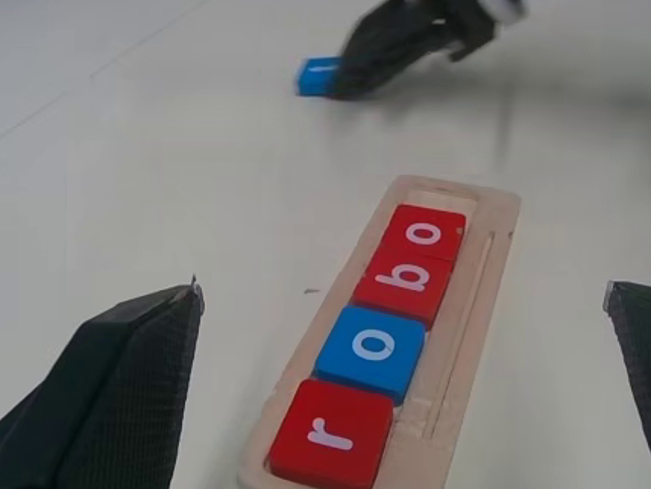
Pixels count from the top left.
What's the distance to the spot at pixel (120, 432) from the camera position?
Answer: approx. 7.1 centimetres
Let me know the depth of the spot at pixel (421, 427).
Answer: approx. 17.6 centimetres
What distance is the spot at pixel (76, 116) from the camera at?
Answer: approx. 36.3 centimetres
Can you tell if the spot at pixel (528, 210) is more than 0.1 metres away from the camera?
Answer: yes
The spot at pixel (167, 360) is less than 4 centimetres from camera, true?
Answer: no
